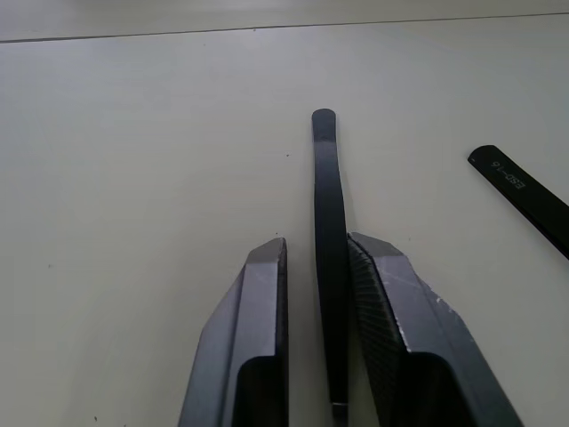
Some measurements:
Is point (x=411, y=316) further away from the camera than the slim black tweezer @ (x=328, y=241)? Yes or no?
no
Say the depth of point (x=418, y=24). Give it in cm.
17.3 centimetres
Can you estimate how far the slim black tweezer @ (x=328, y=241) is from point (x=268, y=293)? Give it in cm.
3.5 centimetres
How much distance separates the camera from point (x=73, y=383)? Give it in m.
0.089 metres
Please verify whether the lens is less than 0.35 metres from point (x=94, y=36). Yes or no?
yes
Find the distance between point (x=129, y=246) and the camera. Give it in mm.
111 millimetres
